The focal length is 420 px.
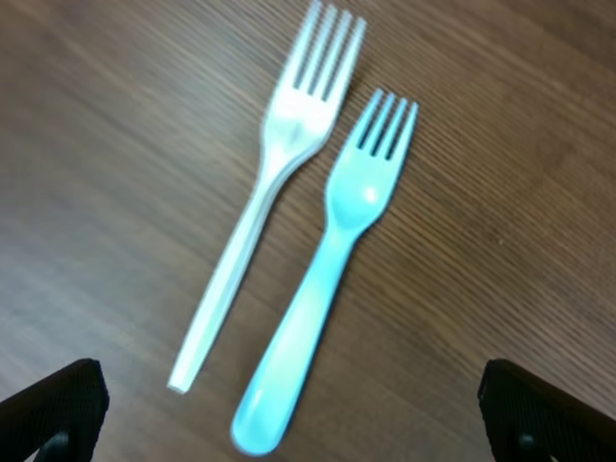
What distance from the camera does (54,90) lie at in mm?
179

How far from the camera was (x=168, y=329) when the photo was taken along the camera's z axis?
18.2 cm

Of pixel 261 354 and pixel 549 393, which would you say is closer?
pixel 549 393

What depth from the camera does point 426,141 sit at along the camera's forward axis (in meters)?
0.175

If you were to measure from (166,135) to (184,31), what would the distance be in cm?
4.5

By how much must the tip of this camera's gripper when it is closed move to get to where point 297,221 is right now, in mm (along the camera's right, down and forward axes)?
(-1, -38, 83)

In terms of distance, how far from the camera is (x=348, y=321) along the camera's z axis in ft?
0.588

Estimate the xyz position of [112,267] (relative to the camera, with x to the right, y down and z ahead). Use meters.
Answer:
(-0.087, 0.016, 0.181)

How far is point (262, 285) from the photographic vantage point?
0.180m

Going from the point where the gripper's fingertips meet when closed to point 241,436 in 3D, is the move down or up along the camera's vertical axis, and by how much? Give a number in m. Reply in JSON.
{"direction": "down", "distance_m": 0.055}

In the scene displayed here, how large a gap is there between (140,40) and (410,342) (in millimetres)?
174

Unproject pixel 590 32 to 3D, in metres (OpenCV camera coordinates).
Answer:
(0.115, -0.081, 0.171)

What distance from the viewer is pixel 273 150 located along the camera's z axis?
6.64 inches

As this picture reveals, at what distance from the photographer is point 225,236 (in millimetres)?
179

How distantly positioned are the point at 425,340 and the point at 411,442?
0.149 feet

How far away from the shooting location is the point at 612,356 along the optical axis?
6.94 inches

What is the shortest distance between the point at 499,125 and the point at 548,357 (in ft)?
0.328

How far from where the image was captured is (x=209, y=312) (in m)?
0.179

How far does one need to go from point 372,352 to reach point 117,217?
12.6 cm

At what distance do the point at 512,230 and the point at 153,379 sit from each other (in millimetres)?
168

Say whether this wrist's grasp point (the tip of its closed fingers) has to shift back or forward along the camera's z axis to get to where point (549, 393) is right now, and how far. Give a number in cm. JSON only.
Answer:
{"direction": "back", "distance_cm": 2.0}

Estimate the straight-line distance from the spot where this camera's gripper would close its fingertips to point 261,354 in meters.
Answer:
0.090

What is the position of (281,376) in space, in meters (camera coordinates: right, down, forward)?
(-0.011, 0.062, 0.176)

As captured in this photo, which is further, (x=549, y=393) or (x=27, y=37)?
(x=27, y=37)
